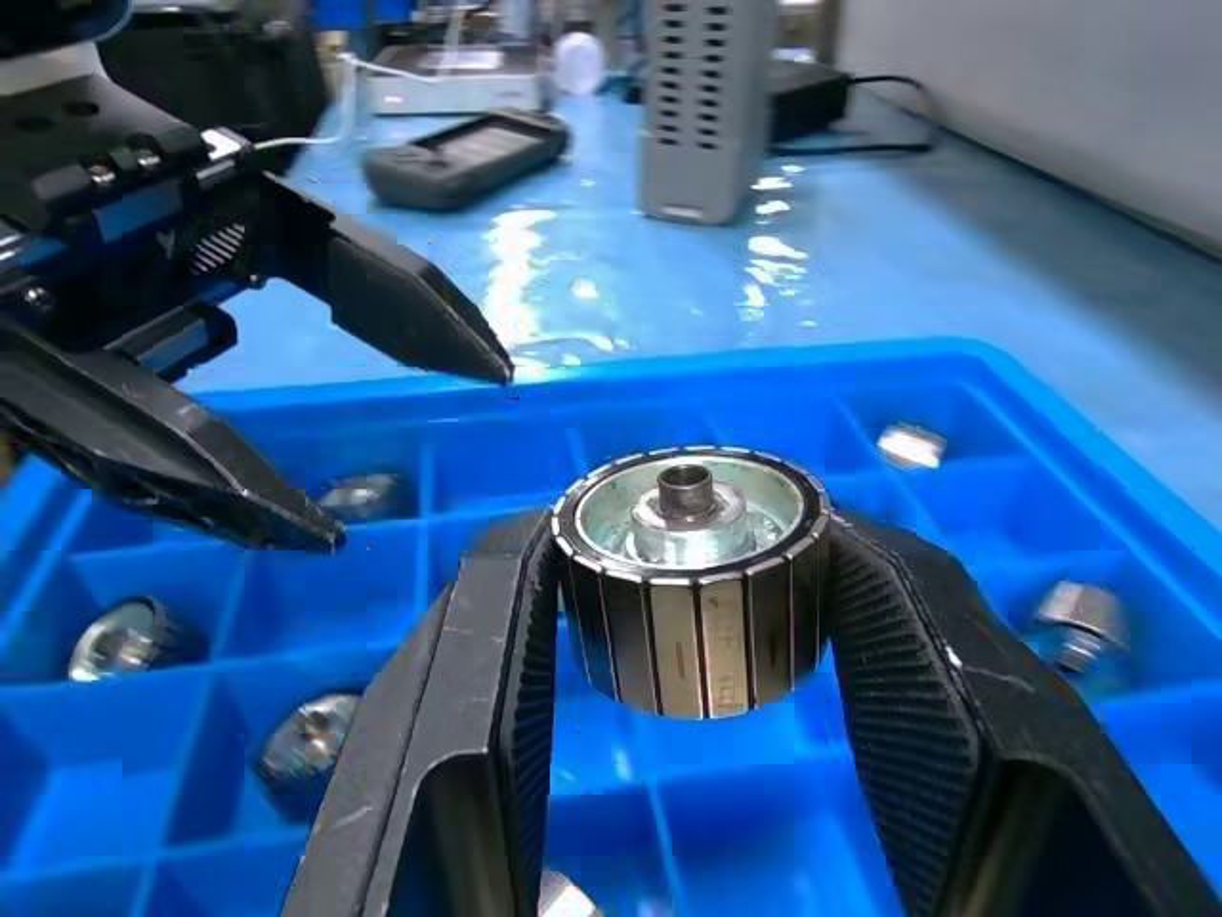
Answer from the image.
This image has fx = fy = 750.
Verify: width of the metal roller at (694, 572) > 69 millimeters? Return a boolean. False
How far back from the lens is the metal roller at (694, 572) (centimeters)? 8.1 centimeters.
